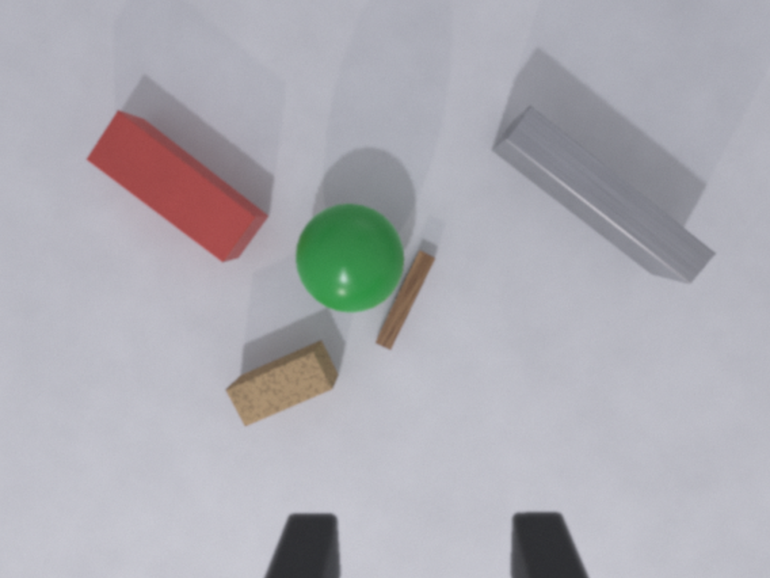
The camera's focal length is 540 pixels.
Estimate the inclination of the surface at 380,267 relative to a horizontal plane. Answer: 38 deg.
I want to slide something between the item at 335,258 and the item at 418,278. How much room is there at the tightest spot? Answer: 11 mm.
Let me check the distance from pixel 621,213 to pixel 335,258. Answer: 164 mm.
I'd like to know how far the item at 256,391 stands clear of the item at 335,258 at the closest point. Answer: 31 mm.
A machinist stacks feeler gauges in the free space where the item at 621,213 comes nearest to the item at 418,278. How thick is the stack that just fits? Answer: 77 mm.
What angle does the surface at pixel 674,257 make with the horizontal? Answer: 0 deg.
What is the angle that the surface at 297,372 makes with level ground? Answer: 0 deg.
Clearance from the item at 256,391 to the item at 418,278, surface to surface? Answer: 35 mm.
